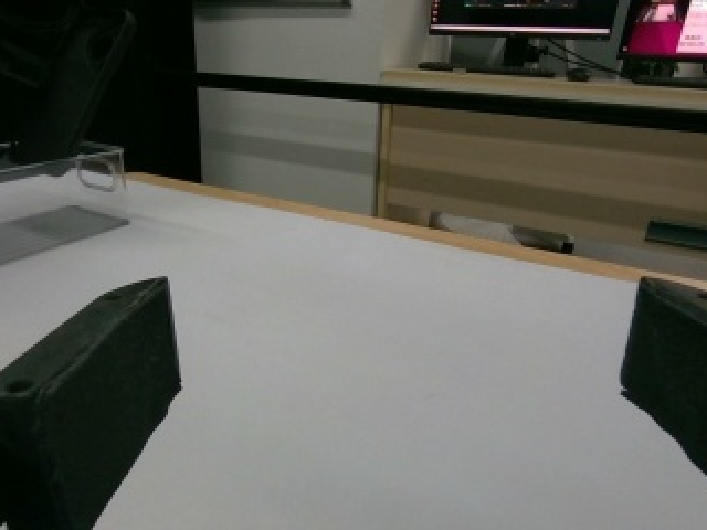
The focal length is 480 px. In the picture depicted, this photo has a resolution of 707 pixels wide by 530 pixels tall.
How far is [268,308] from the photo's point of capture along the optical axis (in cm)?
33.9

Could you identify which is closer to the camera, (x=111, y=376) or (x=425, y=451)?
(x=111, y=376)

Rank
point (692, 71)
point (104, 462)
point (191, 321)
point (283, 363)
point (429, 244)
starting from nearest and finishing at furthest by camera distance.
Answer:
point (104, 462) < point (283, 363) < point (191, 321) < point (429, 244) < point (692, 71)

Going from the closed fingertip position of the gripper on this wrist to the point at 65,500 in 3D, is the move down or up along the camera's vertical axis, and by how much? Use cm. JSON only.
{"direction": "down", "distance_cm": 2.2}

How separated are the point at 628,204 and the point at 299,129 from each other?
1044mm

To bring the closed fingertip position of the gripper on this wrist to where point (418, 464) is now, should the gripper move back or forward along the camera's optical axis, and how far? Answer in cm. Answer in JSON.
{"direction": "forward", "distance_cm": 10.3}

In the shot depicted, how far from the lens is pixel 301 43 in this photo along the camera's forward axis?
152.6cm

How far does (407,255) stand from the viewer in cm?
43.7

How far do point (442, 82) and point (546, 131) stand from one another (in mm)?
327

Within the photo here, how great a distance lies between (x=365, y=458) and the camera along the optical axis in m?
0.217

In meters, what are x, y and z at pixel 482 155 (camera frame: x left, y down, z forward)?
(-0.388, -0.329, 1.440)

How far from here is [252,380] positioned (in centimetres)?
26.5

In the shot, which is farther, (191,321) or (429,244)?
(429,244)

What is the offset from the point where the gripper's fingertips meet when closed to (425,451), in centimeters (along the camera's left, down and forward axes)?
(-2.4, 7.9, 11.0)

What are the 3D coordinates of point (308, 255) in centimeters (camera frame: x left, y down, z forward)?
(4.0, -0.9, 42.9)

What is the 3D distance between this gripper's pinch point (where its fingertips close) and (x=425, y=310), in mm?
237

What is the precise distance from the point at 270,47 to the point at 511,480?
1623mm

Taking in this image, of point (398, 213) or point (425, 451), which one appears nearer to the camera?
point (425, 451)

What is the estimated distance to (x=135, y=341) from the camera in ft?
0.260

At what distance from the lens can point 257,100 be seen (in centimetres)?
167.7

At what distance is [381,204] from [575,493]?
1459mm

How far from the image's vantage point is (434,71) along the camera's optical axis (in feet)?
4.817

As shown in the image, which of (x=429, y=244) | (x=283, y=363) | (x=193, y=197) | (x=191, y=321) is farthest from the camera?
(x=193, y=197)

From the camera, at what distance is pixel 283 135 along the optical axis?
1.678 meters

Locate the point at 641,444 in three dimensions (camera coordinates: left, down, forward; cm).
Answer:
(-14.0, 8.7, 23.0)

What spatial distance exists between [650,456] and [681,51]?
1635mm

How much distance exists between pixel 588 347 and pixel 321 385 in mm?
175
